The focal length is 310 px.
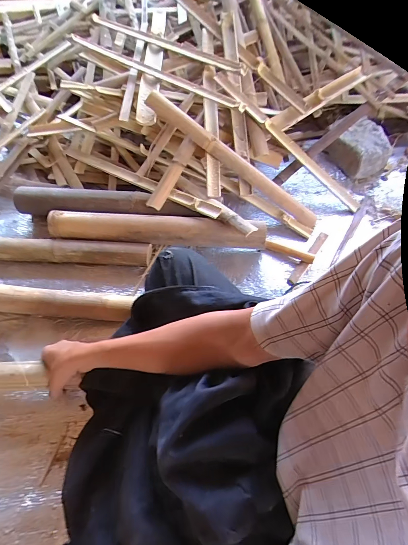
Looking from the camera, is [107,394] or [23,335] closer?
[107,394]

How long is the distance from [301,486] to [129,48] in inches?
47.10

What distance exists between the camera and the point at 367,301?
0.28 meters

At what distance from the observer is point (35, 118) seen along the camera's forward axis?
0.90m

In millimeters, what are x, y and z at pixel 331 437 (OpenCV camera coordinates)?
(143, 185, 343)

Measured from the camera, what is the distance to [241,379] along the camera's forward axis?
41.4cm

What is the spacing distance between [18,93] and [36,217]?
45.4cm

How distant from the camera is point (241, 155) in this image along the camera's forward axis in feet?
2.60

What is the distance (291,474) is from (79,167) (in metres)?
0.86

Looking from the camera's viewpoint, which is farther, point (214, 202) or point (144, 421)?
point (214, 202)

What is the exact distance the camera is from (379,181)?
0.90m

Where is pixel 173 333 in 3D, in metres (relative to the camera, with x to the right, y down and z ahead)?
(-0.045, 0.090, 0.455)

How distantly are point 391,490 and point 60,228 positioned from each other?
0.75 metres

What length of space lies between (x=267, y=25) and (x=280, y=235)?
630 millimetres

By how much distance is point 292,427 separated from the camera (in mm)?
377

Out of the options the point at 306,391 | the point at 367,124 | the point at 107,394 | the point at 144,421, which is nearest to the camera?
the point at 306,391

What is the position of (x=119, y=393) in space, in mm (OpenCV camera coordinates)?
(-138, 197, 501)

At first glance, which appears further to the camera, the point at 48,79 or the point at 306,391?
the point at 48,79

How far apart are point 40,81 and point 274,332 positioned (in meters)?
1.13

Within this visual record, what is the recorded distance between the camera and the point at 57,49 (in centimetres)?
99.3

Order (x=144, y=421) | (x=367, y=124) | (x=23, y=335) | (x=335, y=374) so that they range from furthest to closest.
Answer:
(x=367, y=124) → (x=23, y=335) → (x=144, y=421) → (x=335, y=374)

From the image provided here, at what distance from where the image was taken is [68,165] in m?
0.86

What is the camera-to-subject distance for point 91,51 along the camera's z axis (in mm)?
838
